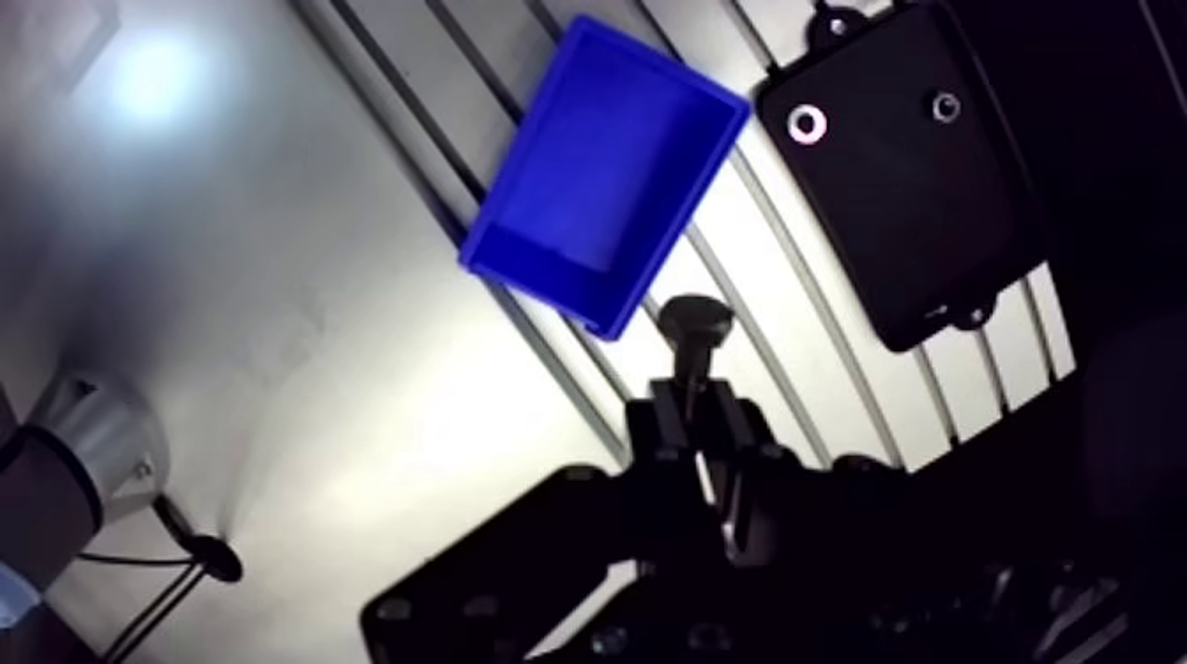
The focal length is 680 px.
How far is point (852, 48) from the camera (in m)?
0.362
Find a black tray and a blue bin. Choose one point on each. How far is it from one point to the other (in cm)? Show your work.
Black tray: at (901, 175), depth ≈ 39.4 cm
Blue bin: at (603, 166), depth ≈ 41.6 cm
Difference across the image ≈ 19.5 cm
Depth difference = 41.6 - 39.4 = 2.2 cm
Straight-line distance = sqrt(difference across the image^2 + depth difference^2) = sqrt(19.5^2 + 2.2^2) = 19.6 cm
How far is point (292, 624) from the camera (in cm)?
59.6
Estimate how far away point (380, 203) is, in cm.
42.5
